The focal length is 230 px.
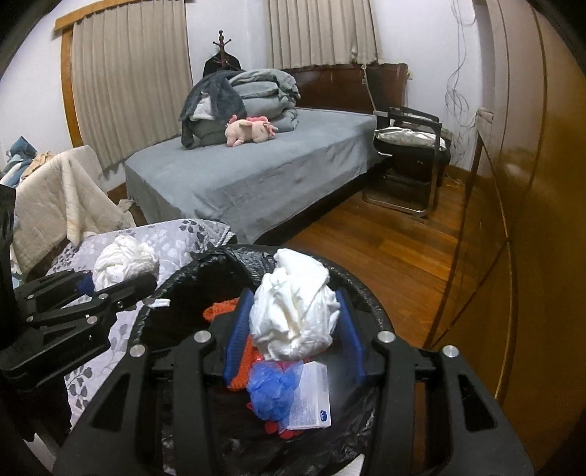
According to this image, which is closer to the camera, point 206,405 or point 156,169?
point 206,405

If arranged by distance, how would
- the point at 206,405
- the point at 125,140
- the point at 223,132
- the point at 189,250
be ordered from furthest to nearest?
the point at 125,140 → the point at 223,132 → the point at 189,250 → the point at 206,405

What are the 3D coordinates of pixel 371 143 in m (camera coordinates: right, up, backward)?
(0.563, 0.707, -1.472)

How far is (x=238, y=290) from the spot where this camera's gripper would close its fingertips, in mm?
241

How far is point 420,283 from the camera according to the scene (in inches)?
35.33

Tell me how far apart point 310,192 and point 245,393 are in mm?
1003

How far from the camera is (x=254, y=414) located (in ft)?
0.814

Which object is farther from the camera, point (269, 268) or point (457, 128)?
point (457, 128)

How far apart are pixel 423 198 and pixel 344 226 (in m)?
0.715

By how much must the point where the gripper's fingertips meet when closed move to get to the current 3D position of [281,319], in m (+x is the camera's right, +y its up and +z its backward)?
(-0.006, 0.003, 0.038)

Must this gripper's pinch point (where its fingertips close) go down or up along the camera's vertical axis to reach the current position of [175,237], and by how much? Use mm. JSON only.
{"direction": "up", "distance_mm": 41}

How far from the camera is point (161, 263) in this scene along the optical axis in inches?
14.68

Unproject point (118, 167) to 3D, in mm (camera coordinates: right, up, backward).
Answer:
(-2039, 842, -1908)

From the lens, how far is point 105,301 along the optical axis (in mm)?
95

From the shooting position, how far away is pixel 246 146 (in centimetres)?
115.2

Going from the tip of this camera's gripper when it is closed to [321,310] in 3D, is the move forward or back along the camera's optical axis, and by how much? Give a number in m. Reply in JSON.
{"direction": "back", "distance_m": 0.036}

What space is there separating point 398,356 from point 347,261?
3.355 ft

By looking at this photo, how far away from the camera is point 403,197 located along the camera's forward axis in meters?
1.451

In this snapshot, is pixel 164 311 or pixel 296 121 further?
pixel 296 121

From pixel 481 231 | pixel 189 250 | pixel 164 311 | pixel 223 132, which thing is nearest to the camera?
pixel 164 311

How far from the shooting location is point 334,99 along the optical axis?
2.062m

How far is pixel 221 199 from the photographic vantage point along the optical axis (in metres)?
0.796

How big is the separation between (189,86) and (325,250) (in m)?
2.602

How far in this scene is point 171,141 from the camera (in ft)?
5.824

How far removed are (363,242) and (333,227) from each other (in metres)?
0.210

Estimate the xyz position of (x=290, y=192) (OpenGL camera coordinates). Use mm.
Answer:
(-16, 226, -1048)

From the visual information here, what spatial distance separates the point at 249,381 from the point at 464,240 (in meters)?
1.091
